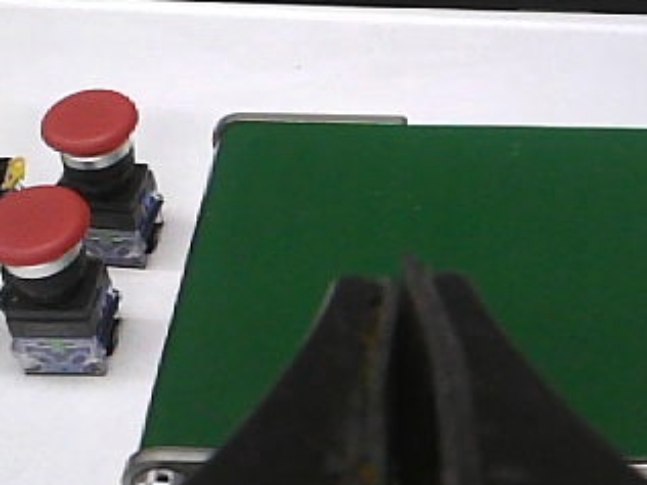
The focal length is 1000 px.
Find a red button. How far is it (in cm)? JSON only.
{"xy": [89, 123], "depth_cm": 40.4}
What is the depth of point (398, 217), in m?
0.374
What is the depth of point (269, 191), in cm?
38.5
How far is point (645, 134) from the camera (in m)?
0.407
